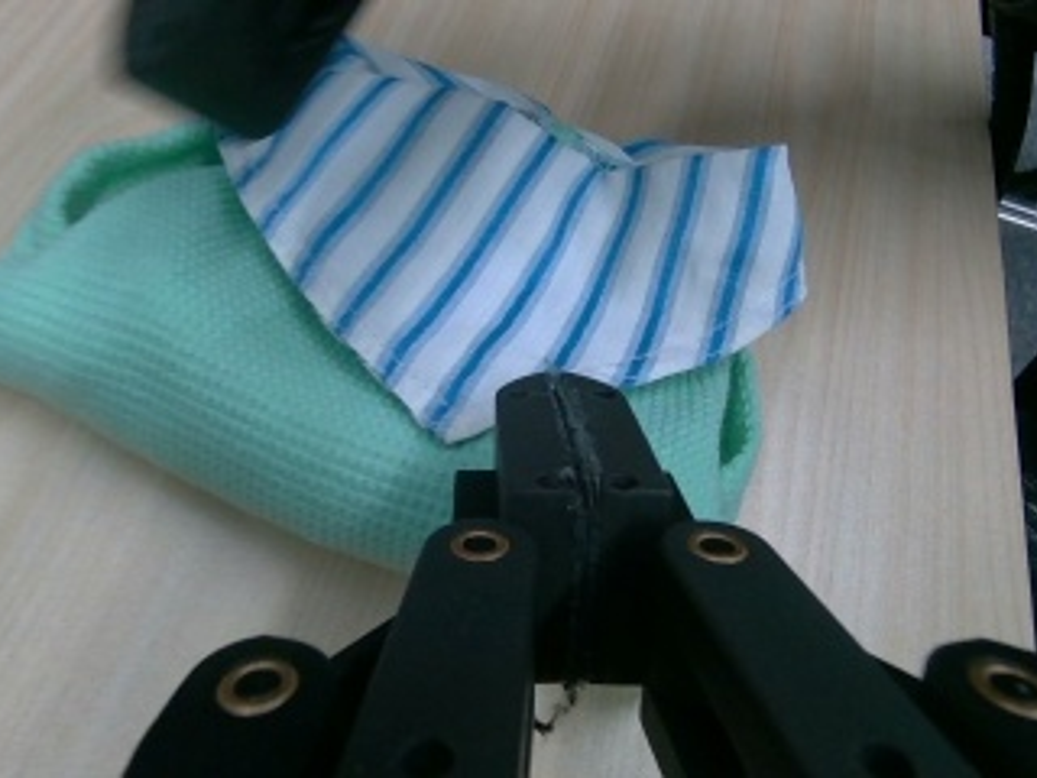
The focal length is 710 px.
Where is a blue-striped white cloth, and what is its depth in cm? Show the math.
Position in the image: (503, 251)
Endpoints: (243, 201), (762, 330)
Span in pixels = sqrt((762 - 243)**2 + (330 - 201)**2) = 535 px
Physical span ~ 11.3 cm
Distance from the camera = focal length * physical span / span in pixels = 710 * 11.3 / 535 = 15.0 cm
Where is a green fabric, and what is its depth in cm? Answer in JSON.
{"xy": [137, 316], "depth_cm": 14.0}
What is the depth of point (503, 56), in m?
0.23
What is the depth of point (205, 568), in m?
0.15
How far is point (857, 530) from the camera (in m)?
0.17
